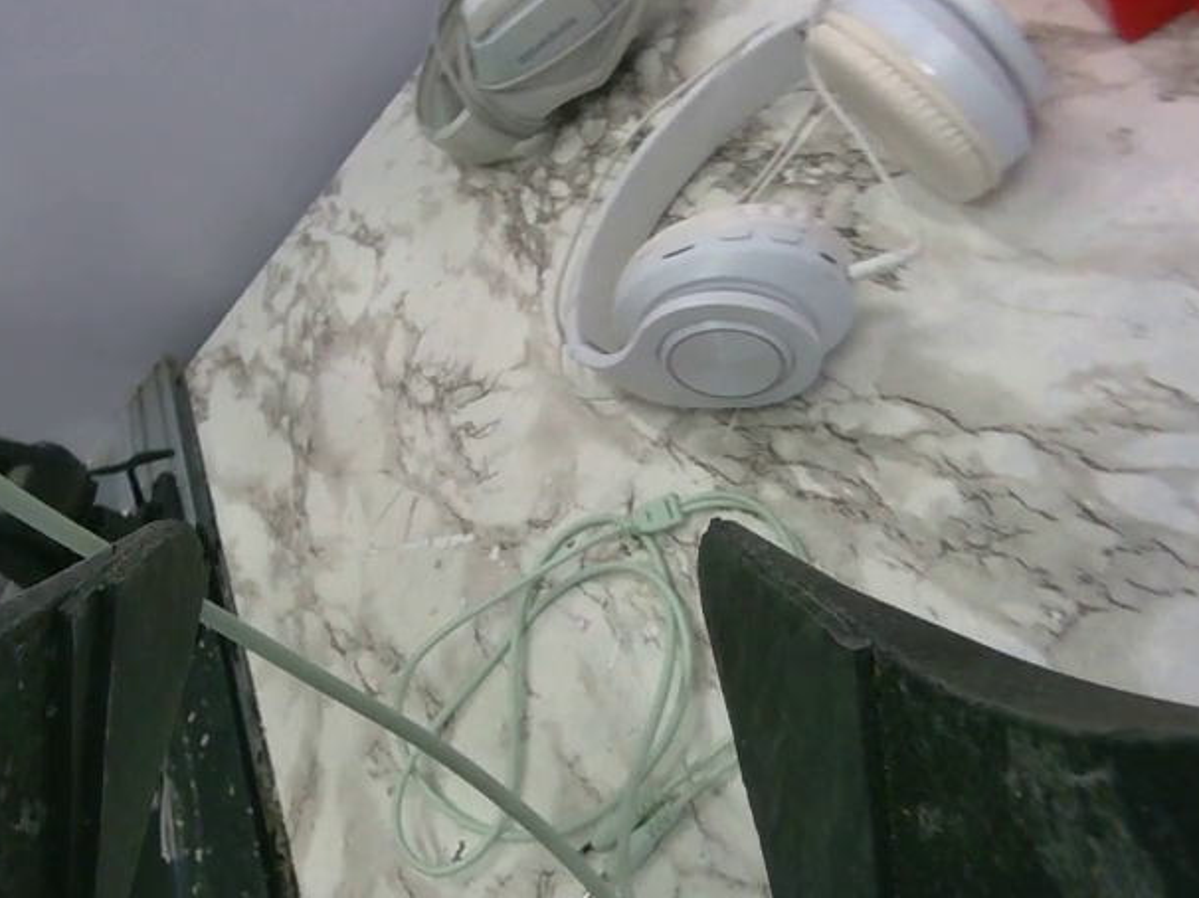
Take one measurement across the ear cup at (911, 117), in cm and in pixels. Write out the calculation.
True span ~ 8.4 cm
Endpoints: (820, 22), (982, 191)
Apparent span = sqrt((982 - 820)**2 + (191 - 22)**2) = 234 px
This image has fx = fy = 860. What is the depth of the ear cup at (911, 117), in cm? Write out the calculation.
Distance = focal length * true span / apparent span = 860 * 8.4 / 234 = 30.9 cm
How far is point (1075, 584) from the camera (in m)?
0.244
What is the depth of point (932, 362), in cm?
30.4
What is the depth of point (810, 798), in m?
0.099
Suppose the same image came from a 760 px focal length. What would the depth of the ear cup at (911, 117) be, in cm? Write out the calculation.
Distance = focal length * true span / apparent span = 760 * 8.4 / 234 = 27.3 cm
